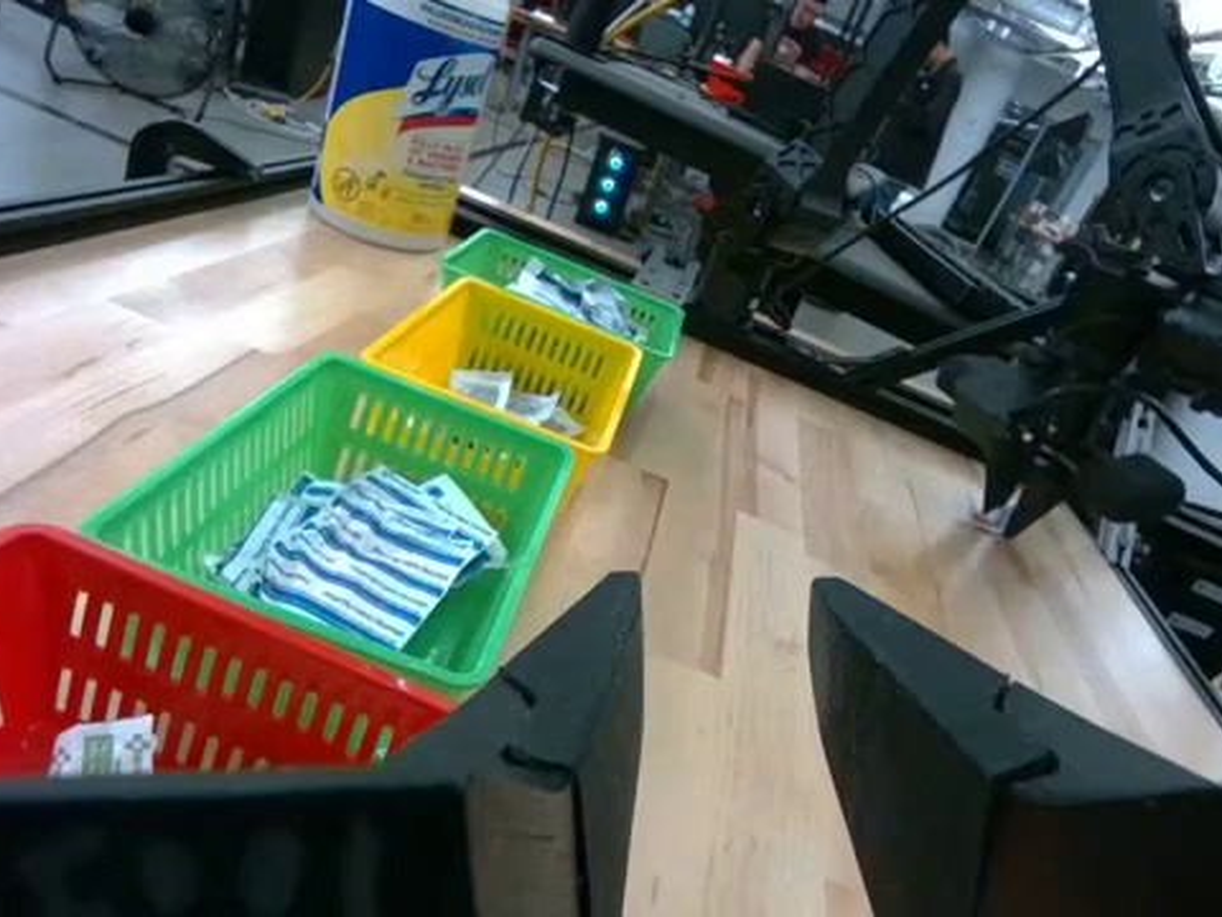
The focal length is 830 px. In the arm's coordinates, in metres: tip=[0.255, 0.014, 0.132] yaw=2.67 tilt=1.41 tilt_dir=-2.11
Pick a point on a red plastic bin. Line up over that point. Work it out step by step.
Red plastic bin: at (36, 638)
Going straight down, the gripper lands: below the image
Error right in the image ≈ -0.135 m
Error up in the image ≈ 0.080 m
Image right, in the arm's axes = (cos(yaw), sin(yaw)) = (cos(2.67), sin(2.67)) = (-0.891, 0.454)
Image up, in the arm's axes = (-sin(yaw), cos(yaw)) = (-0.454, -0.891)
Move = error right × image right + error up × image up = -0.135 × (-0.891, 0.454) + 0.080 × (-0.454, -0.891) = (0.084, -0.133) m
Target = tip + move = (0.255, 0.014) + (0.084, -0.133) = (0.339, -0.119) m
Distance to move = √(0.084² + (-0.133)²) = 0.157 m
Lined up before the move (within 0.02 m)? 0.157 ≥ 0.02, so no
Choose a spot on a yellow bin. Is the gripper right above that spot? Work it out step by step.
Yellow bin: at (479, 329)
Going straight down, the gripper lands: below the image
Error right in the image ≈ -0.072 m
Error up in the image ≈ 0.389 m
Image right, in the arm's axes = (cos(yaw), sin(yaw)) = (cos(2.67), sin(2.67)) = (-0.891, 0.454)
Image up, in the arm's axes = (-sin(yaw), cos(yaw)) = (-0.454, -0.891)
Move = error right × image right + error up × image up = -0.072 × (-0.891, 0.454) + 0.389 × (-0.454, -0.891) = (-0.112, -0.379) m
Target = tip + move = (0.255, 0.014) + (-0.112, -0.379) = (0.143, -0.365) m
Distance to move = √((-0.112)² + (-0.379)²) = 0.395 m
Lined up (within 0.02 m)? 0.395 ≥ 0.02, so no
